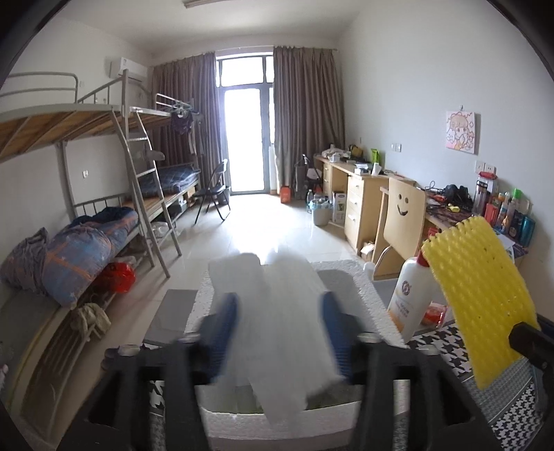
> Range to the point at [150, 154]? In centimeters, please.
148.0 cm from the camera.
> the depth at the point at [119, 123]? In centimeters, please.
Its depth is about 118.5 cm.
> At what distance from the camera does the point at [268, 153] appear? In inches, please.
Approximately 135.2 in.
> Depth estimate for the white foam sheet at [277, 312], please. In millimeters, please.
118 mm.
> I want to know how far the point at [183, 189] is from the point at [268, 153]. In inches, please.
Estimated: 61.8 in.
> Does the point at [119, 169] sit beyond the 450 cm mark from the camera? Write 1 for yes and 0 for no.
0
